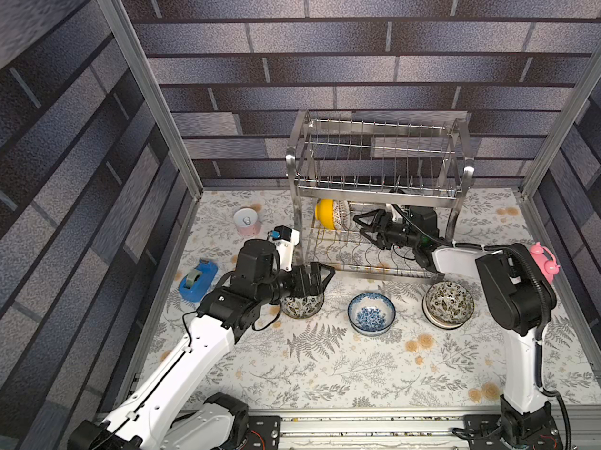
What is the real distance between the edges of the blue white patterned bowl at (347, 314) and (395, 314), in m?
0.120
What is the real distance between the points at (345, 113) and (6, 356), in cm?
91.8
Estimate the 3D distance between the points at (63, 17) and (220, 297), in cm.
63.9
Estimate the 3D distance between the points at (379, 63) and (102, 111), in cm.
68.9
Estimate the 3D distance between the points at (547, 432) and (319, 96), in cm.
100.8
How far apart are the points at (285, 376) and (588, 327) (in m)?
0.839
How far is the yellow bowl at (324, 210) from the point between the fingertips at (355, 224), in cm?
12.0
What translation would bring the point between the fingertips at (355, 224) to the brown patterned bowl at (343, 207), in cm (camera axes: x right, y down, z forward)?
-3.7, -5.3, 15.2
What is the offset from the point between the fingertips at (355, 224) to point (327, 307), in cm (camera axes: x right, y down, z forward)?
-7.8, 22.7, -0.7
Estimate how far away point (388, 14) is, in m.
0.845
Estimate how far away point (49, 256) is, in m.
0.645
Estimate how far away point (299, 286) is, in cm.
68.7
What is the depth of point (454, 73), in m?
0.964
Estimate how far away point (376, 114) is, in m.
1.053
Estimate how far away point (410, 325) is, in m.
0.921
